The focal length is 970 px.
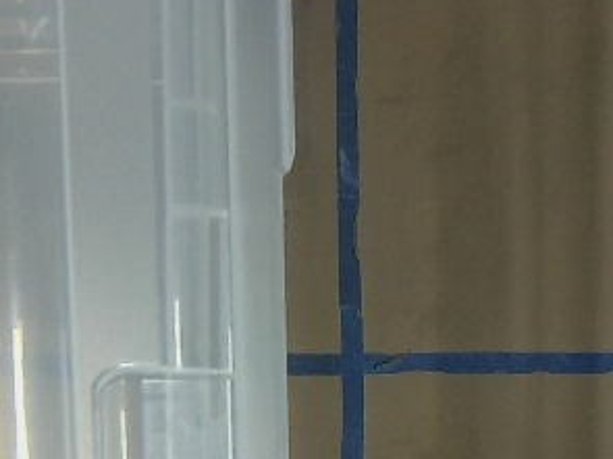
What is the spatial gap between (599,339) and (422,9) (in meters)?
0.17

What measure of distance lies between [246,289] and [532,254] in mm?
194

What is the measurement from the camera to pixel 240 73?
0.28 metres

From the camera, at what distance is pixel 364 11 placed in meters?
0.44

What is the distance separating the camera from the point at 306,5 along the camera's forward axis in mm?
446

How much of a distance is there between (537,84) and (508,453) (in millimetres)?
169

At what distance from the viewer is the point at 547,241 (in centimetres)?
43.1

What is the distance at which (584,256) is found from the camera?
1.408ft

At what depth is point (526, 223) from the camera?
0.43 meters

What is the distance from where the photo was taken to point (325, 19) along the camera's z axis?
0.45 metres

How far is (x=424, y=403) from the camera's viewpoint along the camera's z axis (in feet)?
1.44

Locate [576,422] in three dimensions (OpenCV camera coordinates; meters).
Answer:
(0.124, 0.089, 0.429)

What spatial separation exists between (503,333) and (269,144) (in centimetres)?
19.9

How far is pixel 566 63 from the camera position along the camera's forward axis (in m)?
0.43

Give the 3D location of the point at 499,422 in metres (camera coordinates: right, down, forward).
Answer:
(0.088, 0.089, 0.433)

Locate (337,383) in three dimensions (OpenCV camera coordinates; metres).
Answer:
(0.014, 0.071, 0.443)
